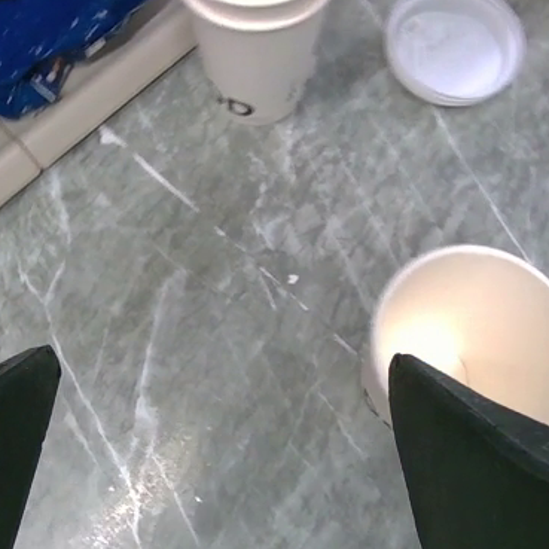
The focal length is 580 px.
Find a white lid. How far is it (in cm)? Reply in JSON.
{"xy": [456, 40], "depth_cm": 40.1}
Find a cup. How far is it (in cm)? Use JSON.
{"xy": [469, 308], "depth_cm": 30.1}
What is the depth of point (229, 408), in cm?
34.5
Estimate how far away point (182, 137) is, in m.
0.397
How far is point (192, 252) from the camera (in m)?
0.373
